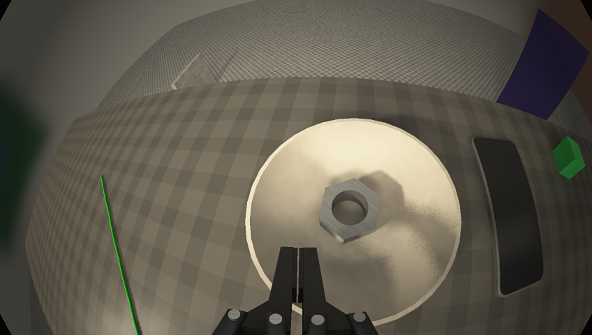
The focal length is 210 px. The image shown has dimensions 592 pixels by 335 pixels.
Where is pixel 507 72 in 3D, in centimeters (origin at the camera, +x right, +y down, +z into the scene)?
(246.2, -109.9, 127.4)

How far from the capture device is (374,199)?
0.130 m

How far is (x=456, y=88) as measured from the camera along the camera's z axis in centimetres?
123.2

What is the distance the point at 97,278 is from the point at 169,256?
0.151 meters

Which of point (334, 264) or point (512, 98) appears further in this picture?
point (512, 98)

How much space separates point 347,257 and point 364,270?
0.61 inches

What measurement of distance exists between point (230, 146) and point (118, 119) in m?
0.336

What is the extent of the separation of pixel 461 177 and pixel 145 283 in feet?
1.053

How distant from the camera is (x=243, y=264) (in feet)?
0.477

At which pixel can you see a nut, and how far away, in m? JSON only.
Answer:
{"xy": [354, 195], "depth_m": 0.143}

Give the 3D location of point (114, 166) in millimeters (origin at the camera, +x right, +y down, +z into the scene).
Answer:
(-289, -2, 238)

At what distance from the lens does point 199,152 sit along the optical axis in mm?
212

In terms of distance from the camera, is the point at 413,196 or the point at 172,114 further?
the point at 172,114

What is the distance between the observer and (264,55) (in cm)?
181.7

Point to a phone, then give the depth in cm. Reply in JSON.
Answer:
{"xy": [509, 216], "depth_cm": 10.9}

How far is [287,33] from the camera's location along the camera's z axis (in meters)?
2.022

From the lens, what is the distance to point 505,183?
12.4cm

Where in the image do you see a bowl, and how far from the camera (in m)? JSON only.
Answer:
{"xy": [377, 258], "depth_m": 0.128}

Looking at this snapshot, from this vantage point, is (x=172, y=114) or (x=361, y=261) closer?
(x=361, y=261)

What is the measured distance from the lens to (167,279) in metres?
0.144
